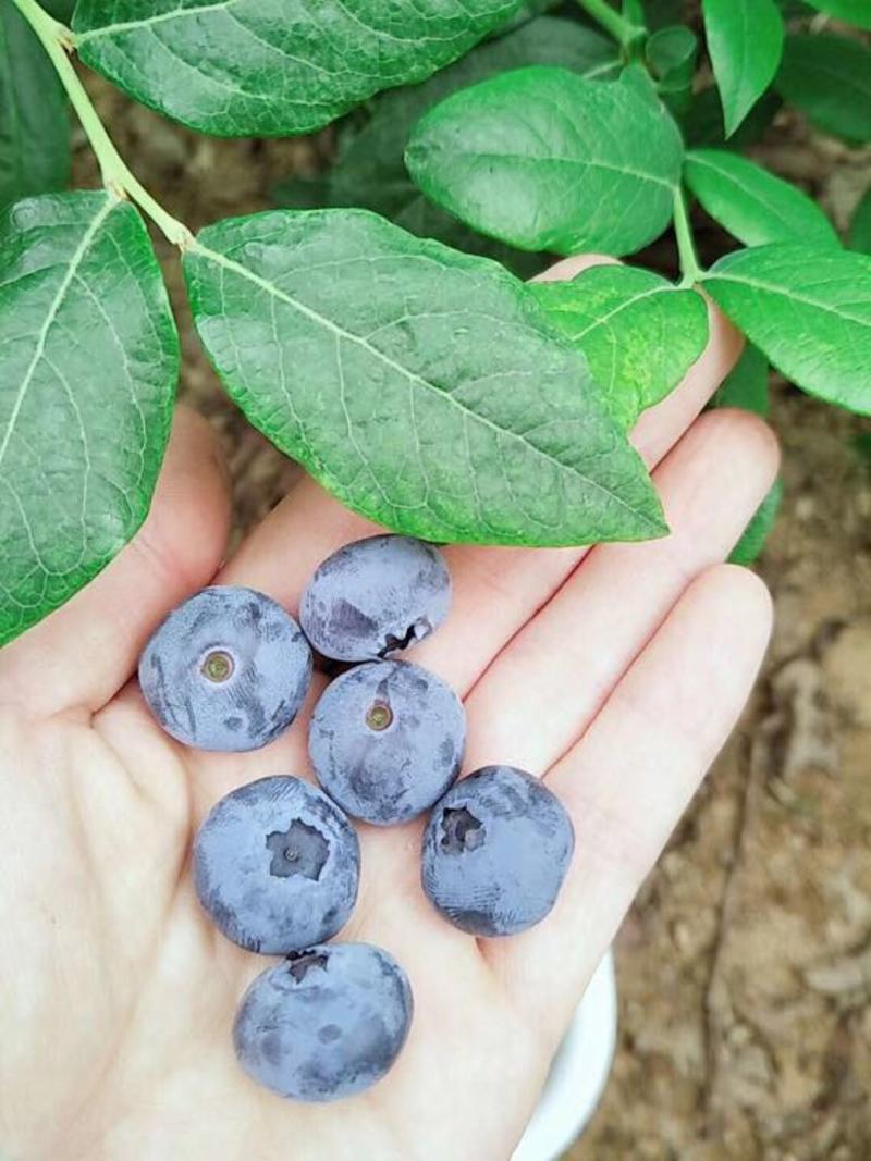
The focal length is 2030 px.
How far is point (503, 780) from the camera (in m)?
0.261
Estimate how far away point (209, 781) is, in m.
0.270
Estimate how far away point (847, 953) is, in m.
0.362
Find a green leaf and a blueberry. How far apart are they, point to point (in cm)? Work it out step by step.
Green leaf: pixel (415, 381), depth ≈ 22.9 cm
Blueberry: pixel (278, 866), depth ≈ 25.2 cm
Offset in the image plane ≈ 6.1 cm
Depth offset = 25.2 − 22.9 = 2.3 cm
Total distance = √(offset in the image plane² + depth offset²) = √(6.1² + 2.3²) = 6.5 cm
